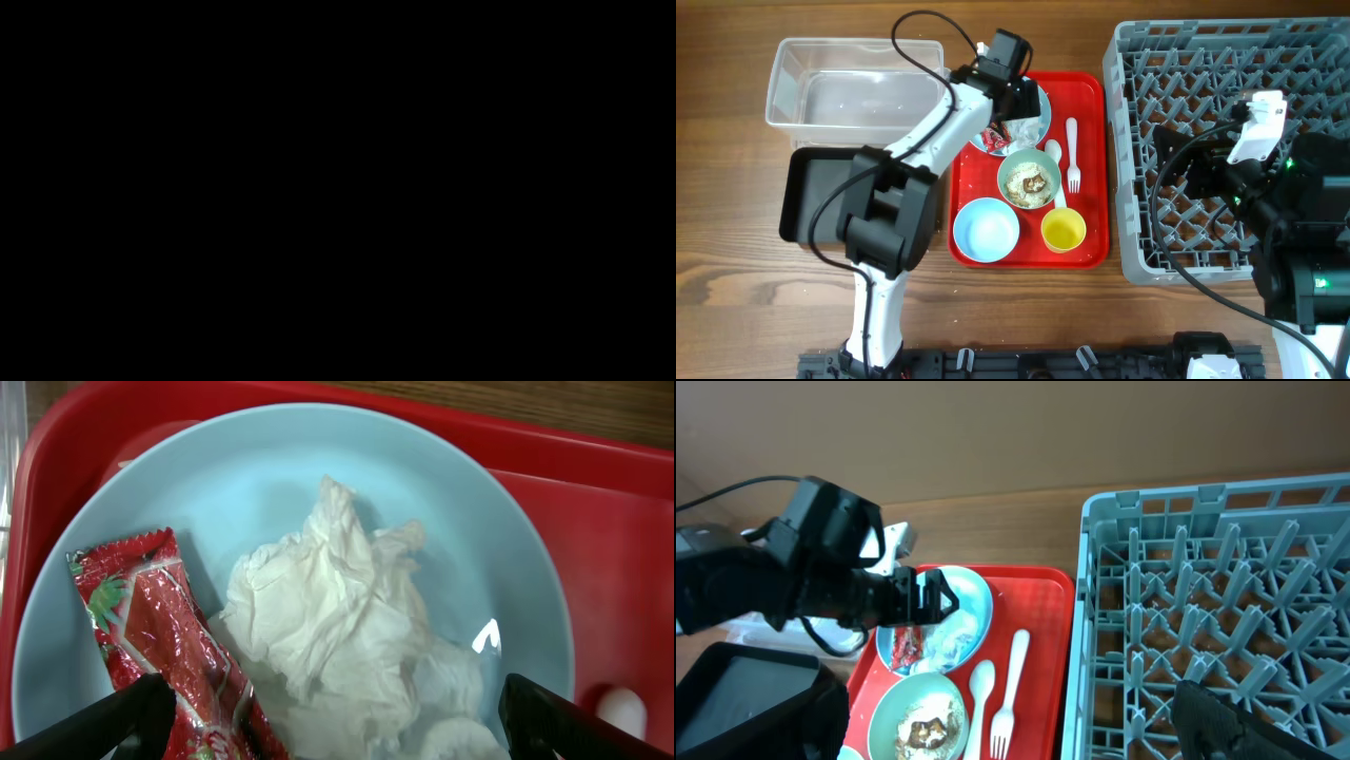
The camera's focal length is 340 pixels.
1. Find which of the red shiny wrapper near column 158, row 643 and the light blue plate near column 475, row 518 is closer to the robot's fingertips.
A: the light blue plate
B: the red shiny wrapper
B
